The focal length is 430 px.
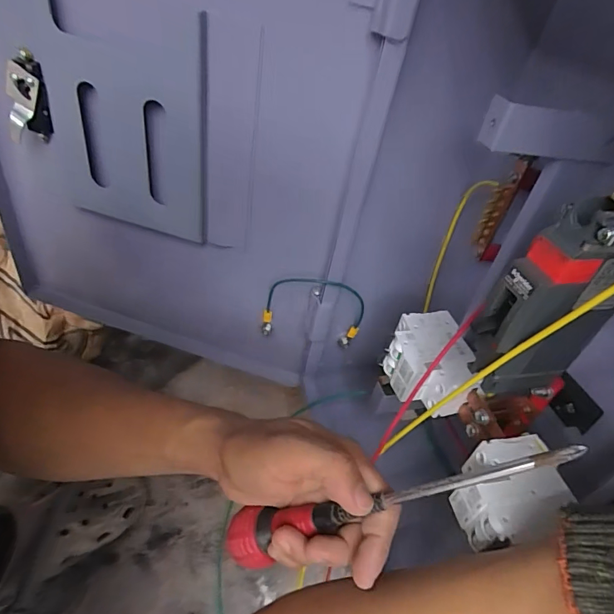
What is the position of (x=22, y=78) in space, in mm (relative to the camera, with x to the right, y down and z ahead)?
(-254, -204, 387)

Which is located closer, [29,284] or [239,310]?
[239,310]

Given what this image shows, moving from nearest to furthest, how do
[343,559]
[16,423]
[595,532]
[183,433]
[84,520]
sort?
[595,532] < [343,559] < [183,433] < [16,423] < [84,520]

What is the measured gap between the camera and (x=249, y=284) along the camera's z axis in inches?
18.42

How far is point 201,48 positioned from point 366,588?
0.383 metres

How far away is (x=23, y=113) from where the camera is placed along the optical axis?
402 millimetres

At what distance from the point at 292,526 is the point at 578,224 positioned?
0.234m

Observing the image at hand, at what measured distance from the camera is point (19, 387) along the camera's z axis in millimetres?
316

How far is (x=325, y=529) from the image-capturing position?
0.855 ft

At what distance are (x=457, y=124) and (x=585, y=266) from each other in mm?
240

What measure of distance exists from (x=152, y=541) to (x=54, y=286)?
0.355m

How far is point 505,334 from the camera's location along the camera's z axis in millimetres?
233

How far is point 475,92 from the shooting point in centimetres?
37.5

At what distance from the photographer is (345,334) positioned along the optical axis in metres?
0.496

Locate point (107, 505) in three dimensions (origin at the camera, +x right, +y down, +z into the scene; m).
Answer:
(-0.255, 0.254, 0.553)

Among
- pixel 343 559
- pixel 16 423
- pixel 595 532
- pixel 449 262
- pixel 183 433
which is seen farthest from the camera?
pixel 449 262

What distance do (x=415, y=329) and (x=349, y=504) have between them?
0.178 meters

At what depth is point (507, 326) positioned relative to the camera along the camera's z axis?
0.756 ft

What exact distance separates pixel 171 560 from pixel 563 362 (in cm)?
52.3

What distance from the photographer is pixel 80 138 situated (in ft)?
1.348

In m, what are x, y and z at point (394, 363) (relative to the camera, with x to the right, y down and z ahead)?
(0.074, 0.048, 0.357)

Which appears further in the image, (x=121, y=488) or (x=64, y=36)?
(x=121, y=488)
